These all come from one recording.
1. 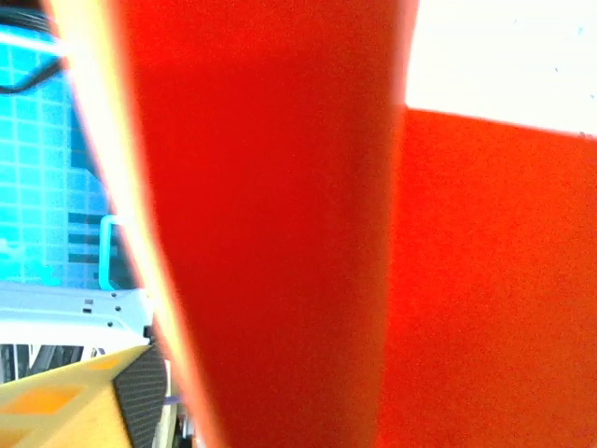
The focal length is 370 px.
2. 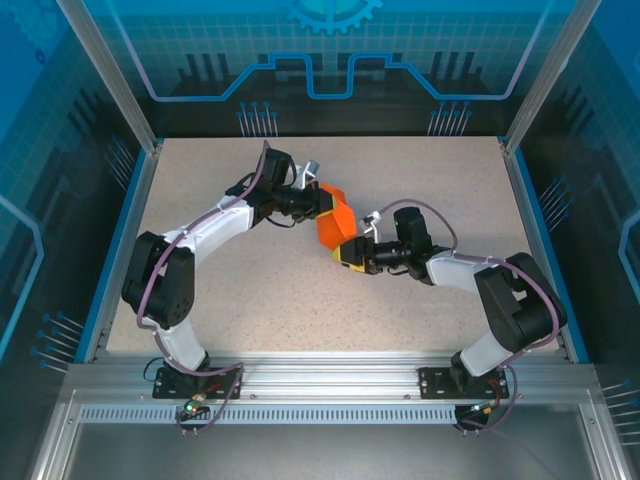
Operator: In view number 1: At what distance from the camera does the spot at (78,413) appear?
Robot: 6.1 centimetres
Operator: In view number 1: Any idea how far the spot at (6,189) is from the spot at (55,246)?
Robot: 12.4 centimetres
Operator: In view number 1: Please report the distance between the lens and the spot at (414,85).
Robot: 24.5 centimetres
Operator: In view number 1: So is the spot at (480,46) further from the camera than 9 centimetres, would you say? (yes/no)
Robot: Yes
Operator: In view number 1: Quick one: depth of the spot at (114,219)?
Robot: 69.1 centimetres
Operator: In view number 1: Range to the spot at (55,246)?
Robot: 66.0 centimetres
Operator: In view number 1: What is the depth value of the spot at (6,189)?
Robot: 59.2 centimetres
